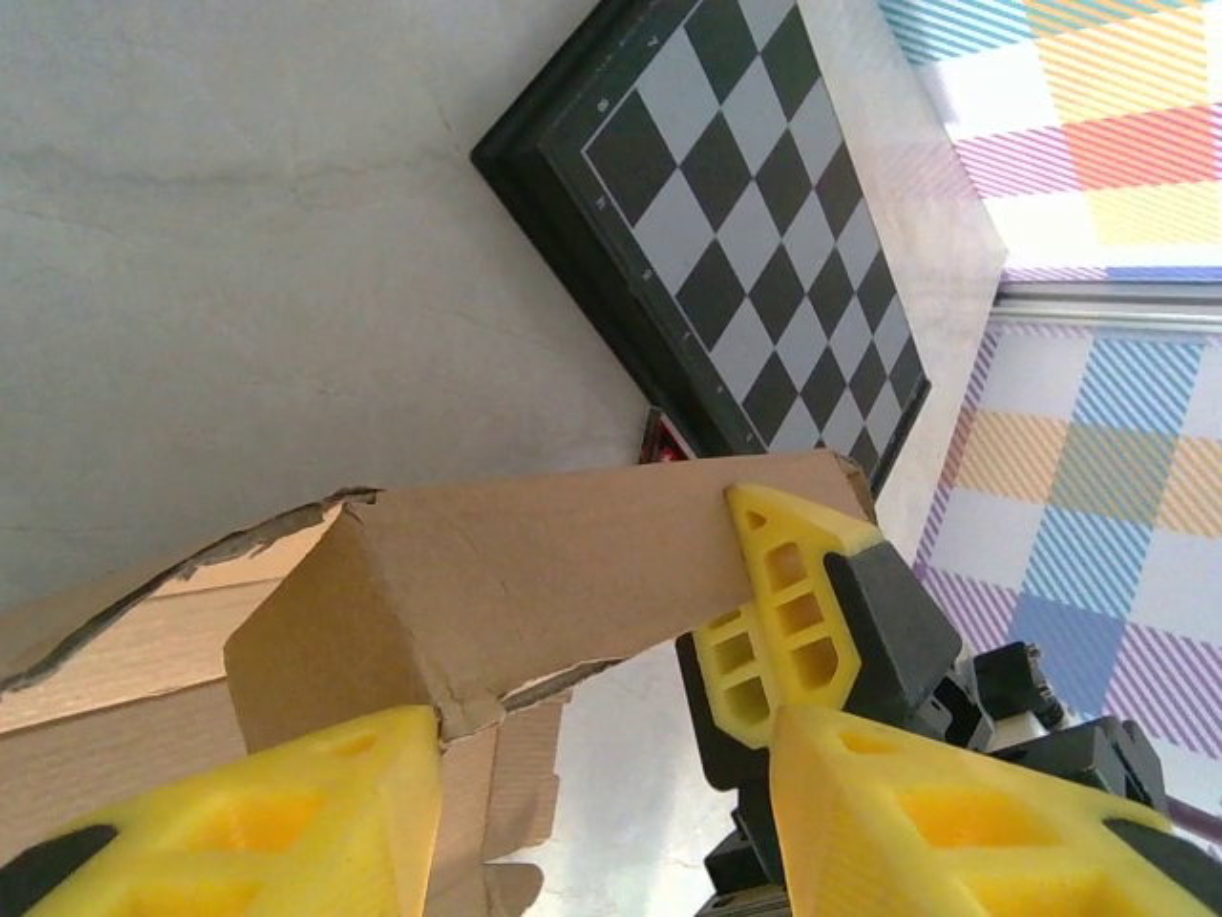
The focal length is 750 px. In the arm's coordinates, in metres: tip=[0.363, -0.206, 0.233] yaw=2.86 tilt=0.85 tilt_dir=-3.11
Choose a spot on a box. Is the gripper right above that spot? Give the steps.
Box: pixel (468, 600)
Where the gripper would land: (495, 685)
Error right in the image ≈ 0.002 m
Error up in the image ≈ 0.010 m
Image right, in the arm's axes = (cos(yaw), sin(yaw)) = (cos(2.86), sin(2.86)) = (-0.961, 0.278)
Image up, in the arm's axes = (-sin(yaw), cos(yaw)) = (-0.278, -0.961)
Move = error right × image right + error up × image up = 0.002 × (-0.961, 0.278) + 0.010 × (-0.278, -0.961) = (-0.005, -0.009) m
New position = tip + move = (0.363, -0.206) + (-0.005, -0.009) = (0.358, -0.215) m
Distance to move = √((-0.005)² + (-0.009)²) = 0.010 m
Lined up (within 0.02 m)? 0.010 < 0.02, so yes
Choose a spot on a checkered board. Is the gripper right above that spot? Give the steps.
Checkered board: pixel (673, 163)
Where the gripper would land: (495, 685)
Error right in the image ≈ 0.213 m
Error up in the image ≈ 0.109 m
Image right, in the arm's axes = (cos(yaw), sin(yaw)) = (cos(2.86), sin(2.86)) = (-0.961, 0.278)
Image up, in the arm's axes = (-sin(yaw), cos(yaw)) = (-0.278, -0.961)
Move = error right × image right + error up × image up = 0.213 × (-0.961, 0.278) + 0.109 × (-0.278, -0.961) = (-0.235, -0.046) m
New position = tip + move = (0.363, -0.206) + (-0.235, -0.046) = (0.128, -0.252) m
Distance to move = √((-0.235)² + (-0.046)²) = 0.239 m
Lined up (within 0.02 m)? 0.239 ≥ 0.02, so no
